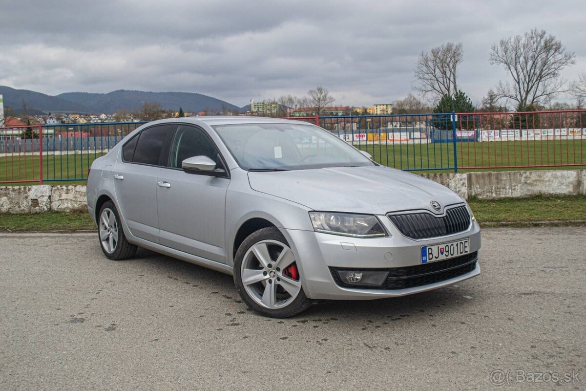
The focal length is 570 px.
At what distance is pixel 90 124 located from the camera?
11742 mm

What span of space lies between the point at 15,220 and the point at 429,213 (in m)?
8.25

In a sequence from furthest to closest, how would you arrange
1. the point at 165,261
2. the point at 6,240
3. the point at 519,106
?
the point at 519,106
the point at 6,240
the point at 165,261

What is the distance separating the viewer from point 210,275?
19.1 ft

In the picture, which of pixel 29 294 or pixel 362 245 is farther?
pixel 29 294

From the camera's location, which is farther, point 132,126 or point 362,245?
point 132,126

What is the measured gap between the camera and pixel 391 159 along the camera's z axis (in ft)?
40.2

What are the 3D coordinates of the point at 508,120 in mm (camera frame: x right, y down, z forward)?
(4541, -1582, 12086)

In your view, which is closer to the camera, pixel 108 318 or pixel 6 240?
pixel 108 318

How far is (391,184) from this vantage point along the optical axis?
4.50 metres

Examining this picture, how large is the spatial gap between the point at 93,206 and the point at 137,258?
84 centimetres

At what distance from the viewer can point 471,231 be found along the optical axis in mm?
4445

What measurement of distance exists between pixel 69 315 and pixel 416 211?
2780 mm

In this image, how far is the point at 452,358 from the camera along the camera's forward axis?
11.2 feet

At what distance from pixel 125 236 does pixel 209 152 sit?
1.75m

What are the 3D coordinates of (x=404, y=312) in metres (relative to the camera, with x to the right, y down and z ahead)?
(0.86, 0.90, 4.40)

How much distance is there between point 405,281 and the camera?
13.0 feet

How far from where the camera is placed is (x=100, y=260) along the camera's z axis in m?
6.57

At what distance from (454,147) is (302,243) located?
8.18 metres

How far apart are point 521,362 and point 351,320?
1.28 m

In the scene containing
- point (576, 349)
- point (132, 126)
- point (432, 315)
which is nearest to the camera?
point (576, 349)

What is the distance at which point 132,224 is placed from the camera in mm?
5992

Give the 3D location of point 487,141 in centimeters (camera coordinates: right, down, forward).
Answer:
(408, -112, 1203)
